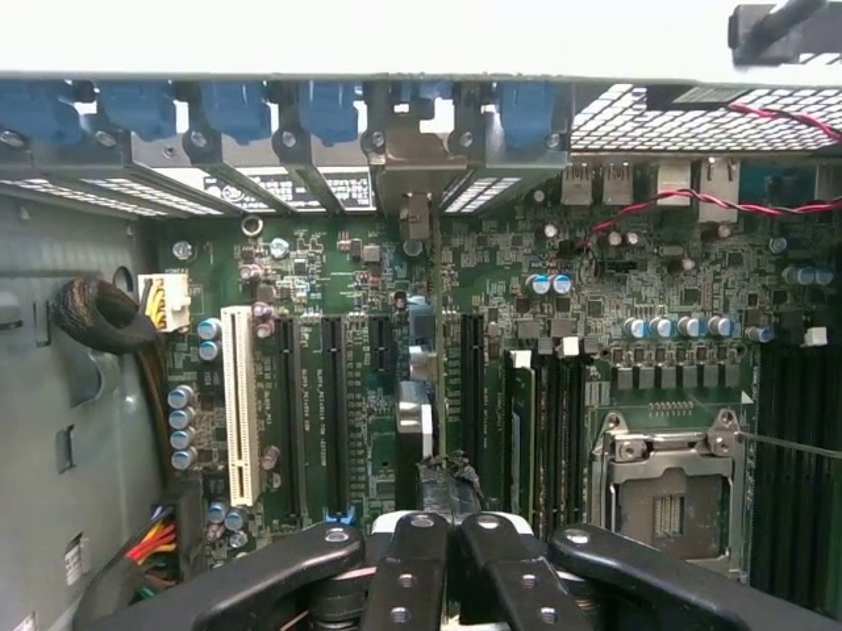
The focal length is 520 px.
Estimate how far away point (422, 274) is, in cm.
23.2
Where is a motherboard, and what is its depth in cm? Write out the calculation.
Pixel: (554, 355)
Edges: (168, 362), (759, 377)
Size in pixels = √((759 − 168)² + (377 − 362)²) = 591 px
Physical size ≈ 27.4 cm
Depth = focal length × physical size / size in pixels = 520 × 27.4 / 591 = 24.1 cm
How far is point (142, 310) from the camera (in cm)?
19.3
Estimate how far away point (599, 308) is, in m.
0.24
